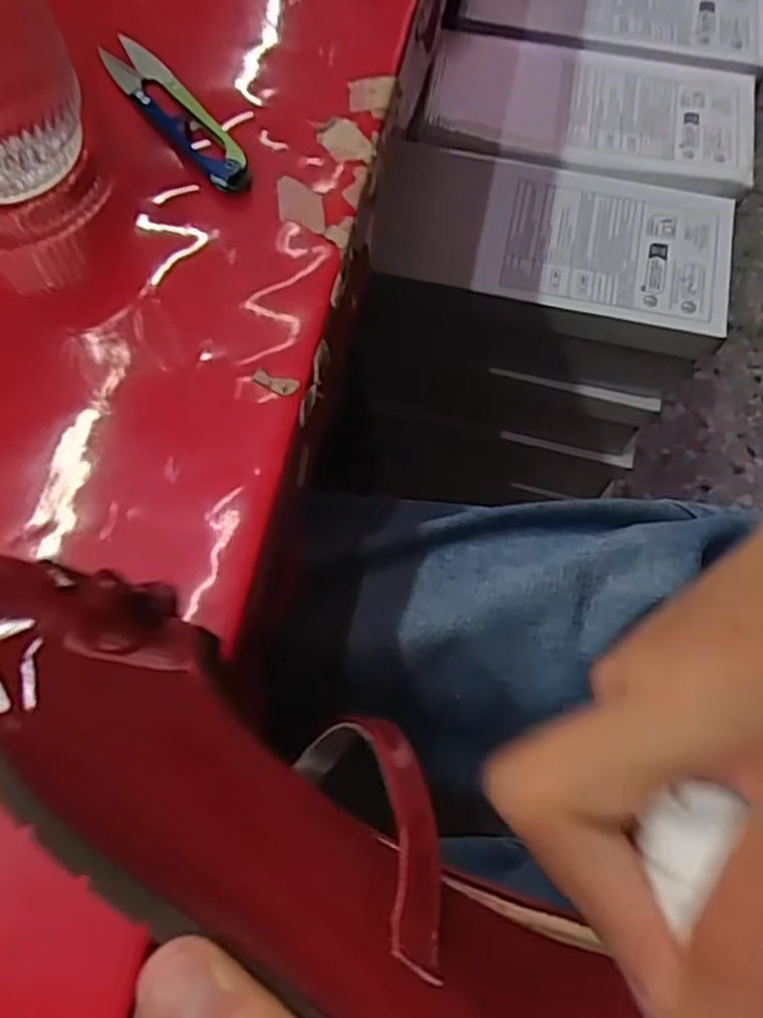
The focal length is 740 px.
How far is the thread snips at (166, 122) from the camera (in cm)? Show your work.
Edge pixels: (118, 38), (249, 183)
Physical size ≈ 8.1 cm
Size in the image = √((249 - 118)² + (183 - 38)²) = 195 px
Distance = focal length · physical size / size in the image = 740 · 8.1 / 195 = 30.7 cm
